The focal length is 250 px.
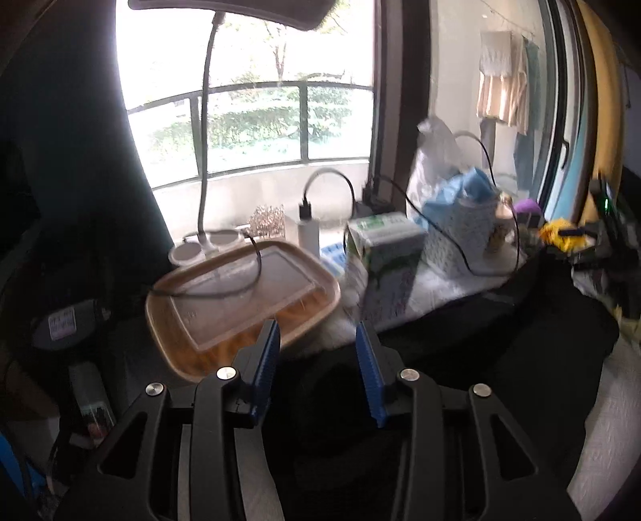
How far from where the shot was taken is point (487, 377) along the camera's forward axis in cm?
16.7

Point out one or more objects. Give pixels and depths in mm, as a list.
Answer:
- lidded takeaway container (240, 296): 195 mm
- milk carton (384, 261): 209 mm
- black pants (500, 344): 193 mm

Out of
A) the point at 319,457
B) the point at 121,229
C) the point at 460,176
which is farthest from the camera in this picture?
the point at 460,176

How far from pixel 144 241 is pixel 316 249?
7.54 inches

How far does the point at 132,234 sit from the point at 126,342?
129 millimetres

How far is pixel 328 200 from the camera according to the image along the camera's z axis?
32.7 cm

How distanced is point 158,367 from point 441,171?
421 millimetres

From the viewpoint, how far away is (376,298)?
0.766ft

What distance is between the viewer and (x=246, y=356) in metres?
0.088

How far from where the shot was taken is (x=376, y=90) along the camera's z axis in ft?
1.048

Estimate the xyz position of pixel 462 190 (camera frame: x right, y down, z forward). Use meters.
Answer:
(0.175, -0.089, 0.252)

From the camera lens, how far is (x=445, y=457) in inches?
1.56

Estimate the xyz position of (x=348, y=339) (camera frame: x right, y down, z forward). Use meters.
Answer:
(0.031, 0.077, 0.242)

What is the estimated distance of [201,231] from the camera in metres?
0.254

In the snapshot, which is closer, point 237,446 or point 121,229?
point 237,446

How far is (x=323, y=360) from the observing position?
0.692 ft

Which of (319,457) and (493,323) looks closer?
(319,457)

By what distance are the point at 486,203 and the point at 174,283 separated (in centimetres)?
36.8
